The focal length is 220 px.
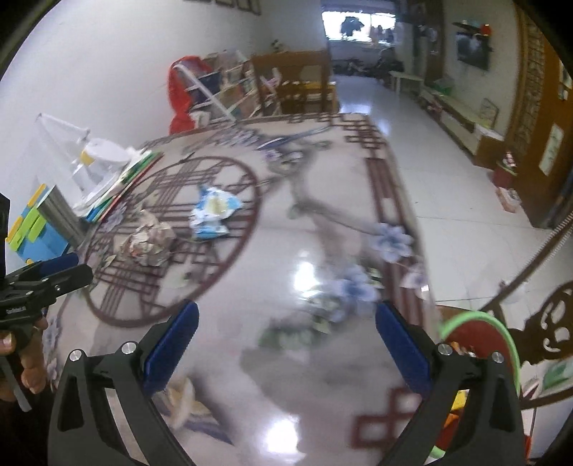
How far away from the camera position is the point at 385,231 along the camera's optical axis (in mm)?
285

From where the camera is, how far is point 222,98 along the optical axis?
101.5 cm

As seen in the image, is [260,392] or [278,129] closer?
[260,392]

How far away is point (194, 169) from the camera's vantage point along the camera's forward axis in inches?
18.31

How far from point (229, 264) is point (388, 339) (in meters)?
0.231

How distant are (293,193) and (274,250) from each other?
0.116m

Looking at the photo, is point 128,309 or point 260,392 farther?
point 128,309

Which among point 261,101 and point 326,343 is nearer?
point 326,343

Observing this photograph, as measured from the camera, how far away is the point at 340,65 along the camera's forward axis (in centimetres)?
376.6

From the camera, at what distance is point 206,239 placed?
1.050 feet

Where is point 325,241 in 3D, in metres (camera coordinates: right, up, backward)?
(0.051, 0.001, -0.288)

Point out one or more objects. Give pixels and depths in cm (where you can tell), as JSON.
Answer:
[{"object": "round red-and-green bin", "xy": [480, 341]}, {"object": "dark wooden chair", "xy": [552, 323]}, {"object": "crumpled paper wad", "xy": [149, 242], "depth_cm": 26.7}, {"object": "blue-and-white crumpled wrapper", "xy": [213, 213], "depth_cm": 30.2}]

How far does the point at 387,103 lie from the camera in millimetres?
2721

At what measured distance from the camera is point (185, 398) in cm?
17.8

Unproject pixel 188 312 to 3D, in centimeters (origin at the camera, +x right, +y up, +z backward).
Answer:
(-4.9, -3.5, -9.8)

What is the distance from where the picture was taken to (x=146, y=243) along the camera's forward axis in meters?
0.265

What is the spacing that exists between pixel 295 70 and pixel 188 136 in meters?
0.675

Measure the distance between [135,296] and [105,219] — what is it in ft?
1.014
